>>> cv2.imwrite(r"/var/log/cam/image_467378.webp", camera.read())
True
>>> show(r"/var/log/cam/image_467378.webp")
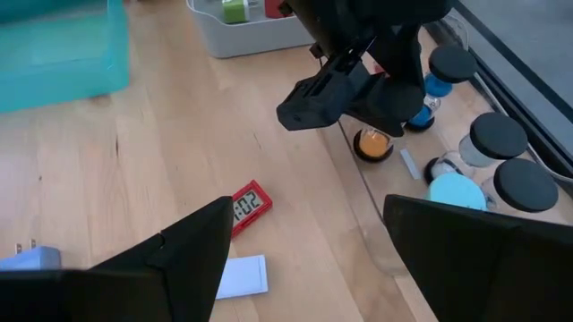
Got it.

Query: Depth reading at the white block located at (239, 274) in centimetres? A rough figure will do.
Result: 28cm
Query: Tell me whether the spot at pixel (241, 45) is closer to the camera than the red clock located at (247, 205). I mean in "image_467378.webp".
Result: no
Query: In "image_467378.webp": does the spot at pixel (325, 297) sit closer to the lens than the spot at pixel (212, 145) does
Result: yes
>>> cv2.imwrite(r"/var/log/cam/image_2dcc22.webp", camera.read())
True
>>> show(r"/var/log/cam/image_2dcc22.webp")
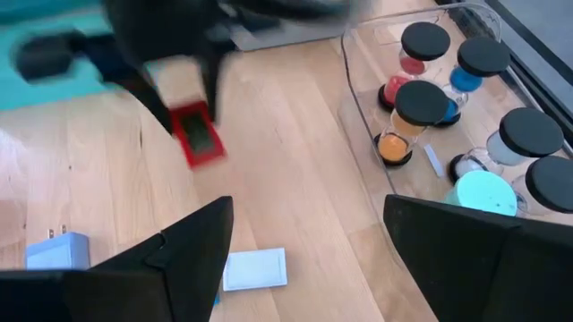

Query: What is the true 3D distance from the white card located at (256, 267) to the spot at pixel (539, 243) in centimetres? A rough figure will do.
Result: 26cm
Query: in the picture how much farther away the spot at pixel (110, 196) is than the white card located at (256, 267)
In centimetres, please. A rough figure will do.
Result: 5cm
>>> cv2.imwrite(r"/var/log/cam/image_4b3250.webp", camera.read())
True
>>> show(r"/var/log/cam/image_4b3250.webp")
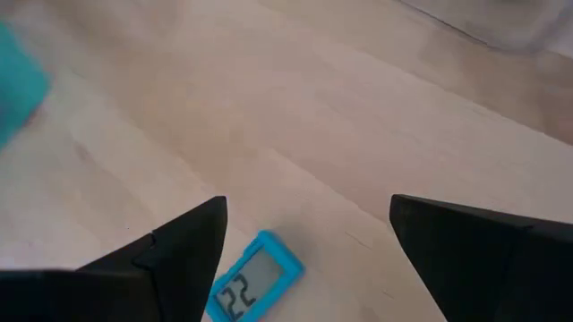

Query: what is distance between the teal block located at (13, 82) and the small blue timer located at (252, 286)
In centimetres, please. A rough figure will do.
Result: 28cm
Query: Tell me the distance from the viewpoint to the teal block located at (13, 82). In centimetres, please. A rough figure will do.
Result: 26cm
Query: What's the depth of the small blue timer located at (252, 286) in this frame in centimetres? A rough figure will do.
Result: 18cm
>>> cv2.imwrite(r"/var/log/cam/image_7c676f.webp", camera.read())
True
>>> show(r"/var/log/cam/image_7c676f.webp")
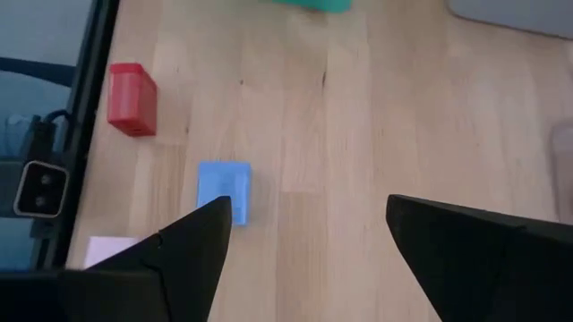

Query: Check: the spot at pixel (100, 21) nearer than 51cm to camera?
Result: yes
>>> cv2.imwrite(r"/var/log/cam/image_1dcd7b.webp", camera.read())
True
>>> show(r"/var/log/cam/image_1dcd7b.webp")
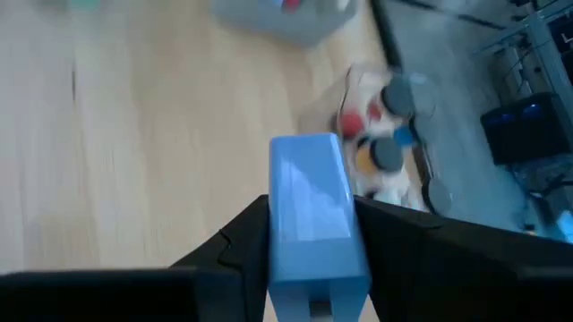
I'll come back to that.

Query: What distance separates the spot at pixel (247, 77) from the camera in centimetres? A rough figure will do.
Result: 37cm
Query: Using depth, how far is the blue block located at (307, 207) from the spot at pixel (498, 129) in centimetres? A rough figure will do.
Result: 293cm
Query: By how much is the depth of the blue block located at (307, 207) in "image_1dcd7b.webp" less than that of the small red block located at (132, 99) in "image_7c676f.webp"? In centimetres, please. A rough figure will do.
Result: 17cm
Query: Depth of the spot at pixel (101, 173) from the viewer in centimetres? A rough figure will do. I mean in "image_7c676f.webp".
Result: 28cm
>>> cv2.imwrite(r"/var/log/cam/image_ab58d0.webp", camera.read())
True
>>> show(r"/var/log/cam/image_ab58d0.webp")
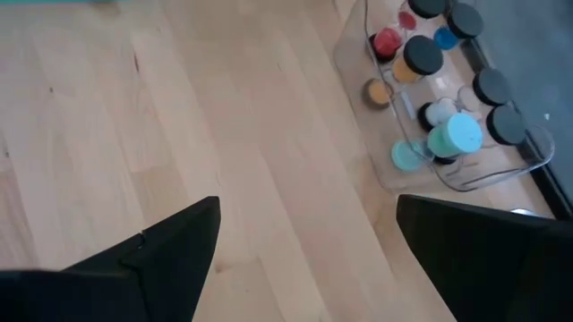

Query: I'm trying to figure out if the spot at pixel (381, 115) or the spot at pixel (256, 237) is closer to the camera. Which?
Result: the spot at pixel (256, 237)
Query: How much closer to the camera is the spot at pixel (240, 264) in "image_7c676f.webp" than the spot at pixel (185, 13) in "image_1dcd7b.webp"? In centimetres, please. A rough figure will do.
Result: 8cm
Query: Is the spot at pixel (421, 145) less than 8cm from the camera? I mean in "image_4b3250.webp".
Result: no
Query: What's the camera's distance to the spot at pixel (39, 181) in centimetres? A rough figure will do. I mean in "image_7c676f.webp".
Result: 24cm
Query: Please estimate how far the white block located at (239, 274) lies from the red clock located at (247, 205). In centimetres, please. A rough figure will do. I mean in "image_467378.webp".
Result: 7cm
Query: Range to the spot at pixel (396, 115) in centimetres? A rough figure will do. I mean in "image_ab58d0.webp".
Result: 40cm
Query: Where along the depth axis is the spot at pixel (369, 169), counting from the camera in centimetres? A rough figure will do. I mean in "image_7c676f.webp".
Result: 29cm
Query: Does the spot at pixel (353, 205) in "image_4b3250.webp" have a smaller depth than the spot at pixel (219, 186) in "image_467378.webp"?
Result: yes
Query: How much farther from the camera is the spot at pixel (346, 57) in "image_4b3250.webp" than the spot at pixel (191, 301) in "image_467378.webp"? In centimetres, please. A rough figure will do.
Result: 14cm
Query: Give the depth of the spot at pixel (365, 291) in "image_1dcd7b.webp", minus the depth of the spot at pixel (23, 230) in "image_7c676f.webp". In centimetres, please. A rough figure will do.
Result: -18cm
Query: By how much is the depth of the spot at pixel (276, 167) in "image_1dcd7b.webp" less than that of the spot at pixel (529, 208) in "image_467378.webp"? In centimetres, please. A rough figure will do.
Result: 13cm
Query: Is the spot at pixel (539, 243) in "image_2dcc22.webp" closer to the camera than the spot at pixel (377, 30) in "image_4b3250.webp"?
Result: yes
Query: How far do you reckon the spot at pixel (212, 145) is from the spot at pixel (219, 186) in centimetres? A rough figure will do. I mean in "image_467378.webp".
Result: 6cm
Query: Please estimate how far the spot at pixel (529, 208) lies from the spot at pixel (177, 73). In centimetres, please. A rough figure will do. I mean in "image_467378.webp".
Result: 42cm
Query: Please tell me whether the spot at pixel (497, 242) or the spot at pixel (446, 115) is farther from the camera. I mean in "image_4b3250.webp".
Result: the spot at pixel (446, 115)
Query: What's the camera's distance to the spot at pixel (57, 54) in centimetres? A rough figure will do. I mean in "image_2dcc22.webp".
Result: 18cm
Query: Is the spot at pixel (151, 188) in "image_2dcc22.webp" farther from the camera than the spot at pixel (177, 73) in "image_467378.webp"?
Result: no
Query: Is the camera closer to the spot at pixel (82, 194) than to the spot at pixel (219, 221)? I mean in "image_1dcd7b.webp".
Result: yes
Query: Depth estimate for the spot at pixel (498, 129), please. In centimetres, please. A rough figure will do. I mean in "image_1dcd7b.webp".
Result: 241cm
